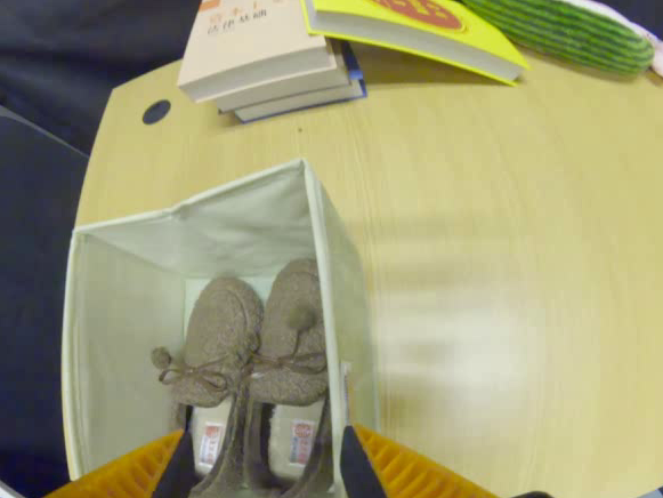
Question: Estimate, in the real 3D scene, the distance from the open storage box located at (116, 327) to the spot at (203, 313). Give it in cm. Write "unknown" for anything that's not in the picture.
Answer: Looks like 8.2 cm.

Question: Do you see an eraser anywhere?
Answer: Nope.

Question: Find the distance between the pale wooden table located at (550, 247) and the camera. Give it in cm. Write "unknown" for anything that's not in the picture.
Answer: The camera is 32.0 cm from the pale wooden table located at (550, 247).

